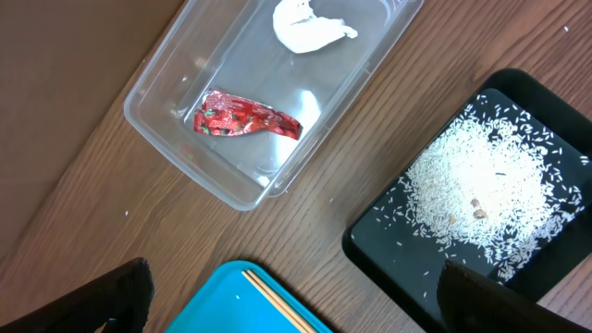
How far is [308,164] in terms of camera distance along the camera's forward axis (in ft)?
1.272

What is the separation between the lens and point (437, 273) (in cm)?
35.3

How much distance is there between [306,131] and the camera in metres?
0.389

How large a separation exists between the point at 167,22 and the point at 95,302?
1.492ft

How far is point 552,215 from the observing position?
0.332m

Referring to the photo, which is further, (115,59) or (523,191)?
(115,59)

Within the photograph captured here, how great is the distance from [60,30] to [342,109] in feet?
1.075

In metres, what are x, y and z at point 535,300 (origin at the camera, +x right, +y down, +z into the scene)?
(0.257, 0.143, 0.316)

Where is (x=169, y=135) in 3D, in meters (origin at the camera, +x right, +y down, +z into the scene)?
(-0.165, -0.040, 0.400)

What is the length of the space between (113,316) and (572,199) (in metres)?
0.436

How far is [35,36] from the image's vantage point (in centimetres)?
30.5

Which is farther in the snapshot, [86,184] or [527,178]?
[86,184]

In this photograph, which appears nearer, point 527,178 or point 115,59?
point 527,178

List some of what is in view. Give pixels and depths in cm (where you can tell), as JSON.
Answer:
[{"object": "black tray", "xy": [384, 249], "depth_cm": 36.5}, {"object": "rice", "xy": [481, 185], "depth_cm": 34.6}, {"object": "clear tub", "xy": [185, 158]}, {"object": "red wrapper", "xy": [247, 117], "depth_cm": 37.1}]

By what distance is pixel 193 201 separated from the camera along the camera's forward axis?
417mm

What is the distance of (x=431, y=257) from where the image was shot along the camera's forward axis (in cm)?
35.4

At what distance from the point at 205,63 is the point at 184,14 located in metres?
0.093

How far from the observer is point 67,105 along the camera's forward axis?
388mm
